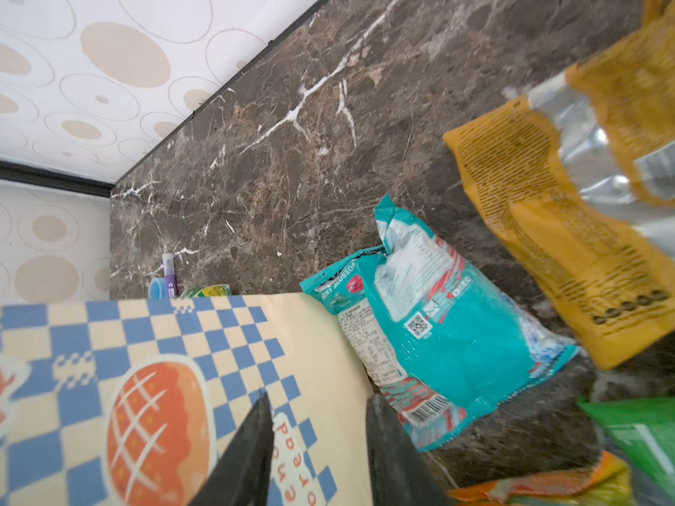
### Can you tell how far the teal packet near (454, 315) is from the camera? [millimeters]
I'd estimate 175 millimeters.

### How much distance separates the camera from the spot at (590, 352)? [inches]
The depth is 6.3 inches.

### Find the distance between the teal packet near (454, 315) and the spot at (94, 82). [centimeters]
Approximately 57.1 centimeters.

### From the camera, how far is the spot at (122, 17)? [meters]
Close to 0.327 meters.

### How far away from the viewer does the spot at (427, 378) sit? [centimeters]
About 18.6 centimeters from the camera.

